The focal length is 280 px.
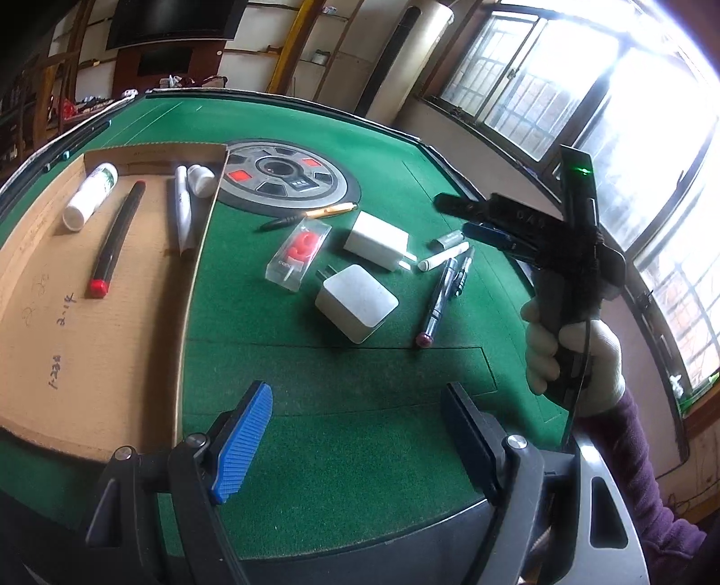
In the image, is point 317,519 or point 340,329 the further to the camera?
point 340,329

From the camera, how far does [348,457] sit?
152 mm

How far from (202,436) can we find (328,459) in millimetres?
96

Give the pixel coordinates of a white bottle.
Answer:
(90, 194)

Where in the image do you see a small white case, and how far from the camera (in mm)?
(201, 178), 213 mm

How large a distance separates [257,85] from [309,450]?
2.58 m

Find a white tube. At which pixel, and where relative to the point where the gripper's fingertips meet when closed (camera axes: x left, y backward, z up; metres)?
(443,257), offset (-0.106, -0.184, 0.099)

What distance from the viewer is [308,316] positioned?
205mm

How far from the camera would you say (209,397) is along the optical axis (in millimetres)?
141

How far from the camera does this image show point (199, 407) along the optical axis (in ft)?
0.45

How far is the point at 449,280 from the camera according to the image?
0.29 metres

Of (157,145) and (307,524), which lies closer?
(307,524)

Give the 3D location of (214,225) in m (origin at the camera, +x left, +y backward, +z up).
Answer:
(0.129, -0.222, 0.078)

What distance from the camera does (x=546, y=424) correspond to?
0.23 meters

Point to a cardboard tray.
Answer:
[90, 315]

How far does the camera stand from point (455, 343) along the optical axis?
0.813ft

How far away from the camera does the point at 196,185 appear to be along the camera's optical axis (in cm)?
21.2

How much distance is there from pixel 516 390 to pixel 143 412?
316mm

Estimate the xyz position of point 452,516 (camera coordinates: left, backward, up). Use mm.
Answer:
(-67, -143, -142)

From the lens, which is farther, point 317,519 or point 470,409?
point 317,519

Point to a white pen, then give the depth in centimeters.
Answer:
(182, 212), 19.6 centimeters

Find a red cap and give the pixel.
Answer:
(99, 288)

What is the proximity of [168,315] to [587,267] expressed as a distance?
289 millimetres
